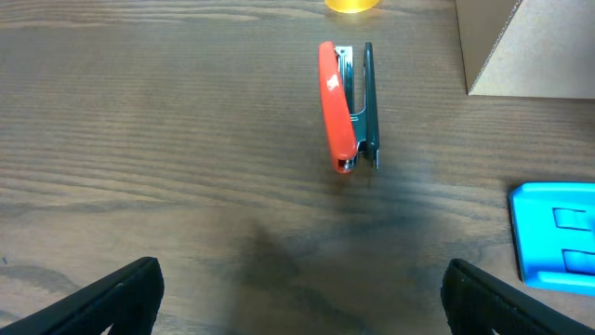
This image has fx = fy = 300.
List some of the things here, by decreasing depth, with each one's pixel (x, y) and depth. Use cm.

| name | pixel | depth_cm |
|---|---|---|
| red stapler | [350, 134] | 18.0 |
| cardboard box | [510, 47] | 17.1 |
| blue plastic tray | [553, 223] | 15.8 |

